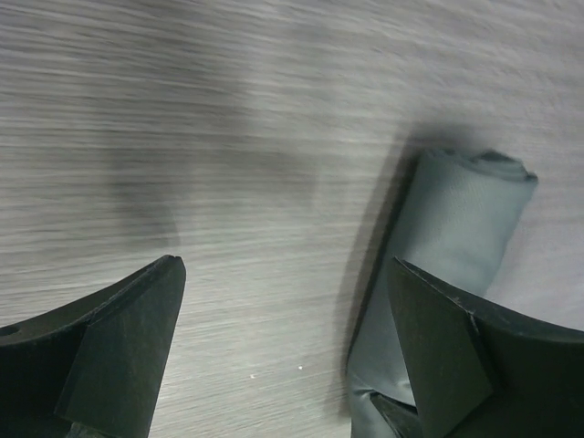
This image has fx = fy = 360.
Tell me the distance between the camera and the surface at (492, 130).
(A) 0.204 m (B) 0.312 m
A
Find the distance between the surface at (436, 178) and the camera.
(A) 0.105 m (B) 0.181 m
B
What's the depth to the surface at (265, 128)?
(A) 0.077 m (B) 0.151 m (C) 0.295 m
B
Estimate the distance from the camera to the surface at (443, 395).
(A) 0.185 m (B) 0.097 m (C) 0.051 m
B
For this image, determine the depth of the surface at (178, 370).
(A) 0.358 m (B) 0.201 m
B
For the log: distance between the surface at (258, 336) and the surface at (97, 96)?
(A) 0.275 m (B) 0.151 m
B
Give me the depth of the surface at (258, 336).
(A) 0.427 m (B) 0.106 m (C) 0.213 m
C
